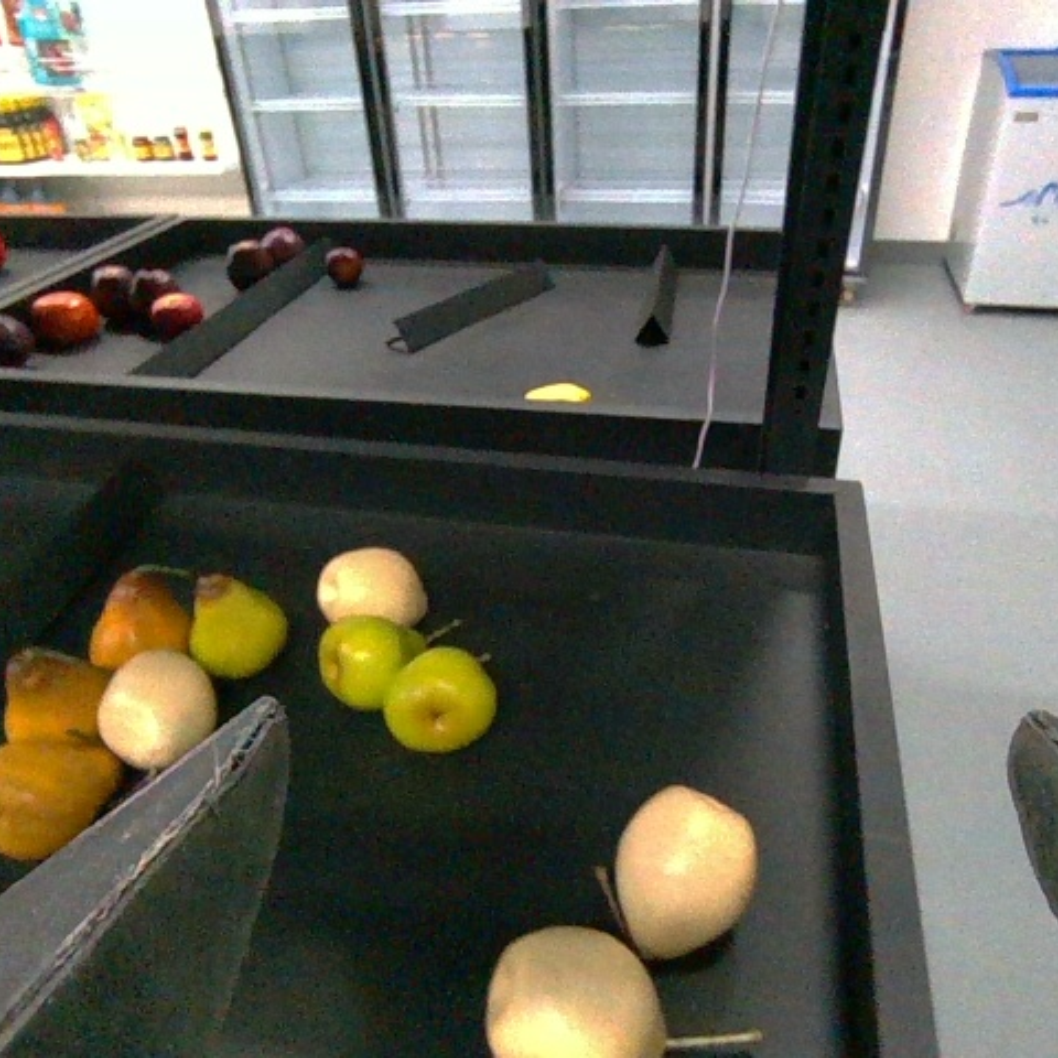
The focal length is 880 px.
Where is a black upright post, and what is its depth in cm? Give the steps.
Location: (805, 221)
Endpoints: (782, 229), (848, 239)
Apparent size = √((848 - 782)² + (239 - 229)²) = 67 px
Actual size ≈ 5.5 cm
Distance from the camera = focal length · actual size / apparent size = 880 · 5.5 / 67 = 72.2 cm
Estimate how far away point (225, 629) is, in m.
0.691
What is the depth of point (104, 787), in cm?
58.8
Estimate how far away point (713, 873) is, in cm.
48.5
